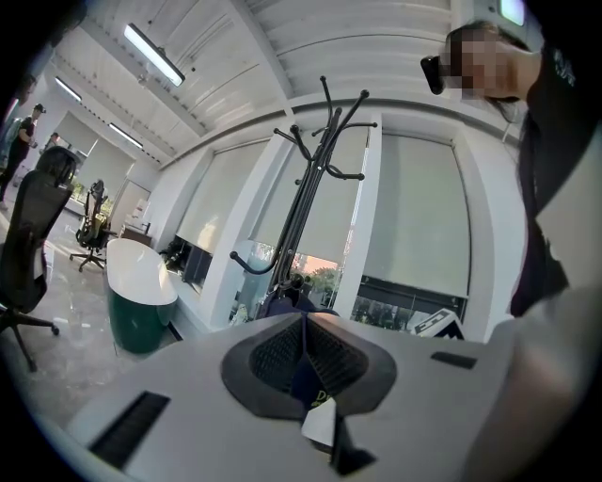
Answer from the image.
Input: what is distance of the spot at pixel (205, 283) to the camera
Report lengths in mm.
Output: 1025
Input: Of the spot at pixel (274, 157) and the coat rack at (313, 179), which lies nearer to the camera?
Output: coat rack at (313, 179)
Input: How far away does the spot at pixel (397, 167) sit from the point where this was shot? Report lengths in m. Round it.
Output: 0.98
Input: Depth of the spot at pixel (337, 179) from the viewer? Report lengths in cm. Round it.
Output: 106
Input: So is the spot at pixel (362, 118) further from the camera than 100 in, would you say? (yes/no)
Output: No.
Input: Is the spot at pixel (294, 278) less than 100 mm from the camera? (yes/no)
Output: No.
